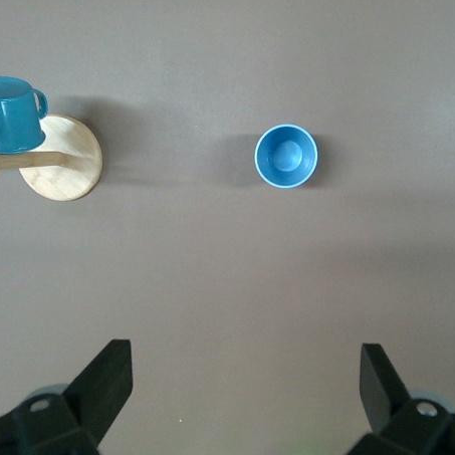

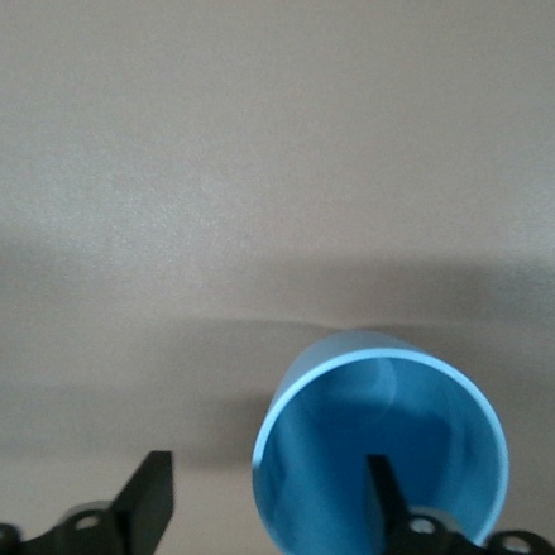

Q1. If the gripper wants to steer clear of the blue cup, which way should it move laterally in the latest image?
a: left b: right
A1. a

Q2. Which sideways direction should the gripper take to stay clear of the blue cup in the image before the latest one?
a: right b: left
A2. a

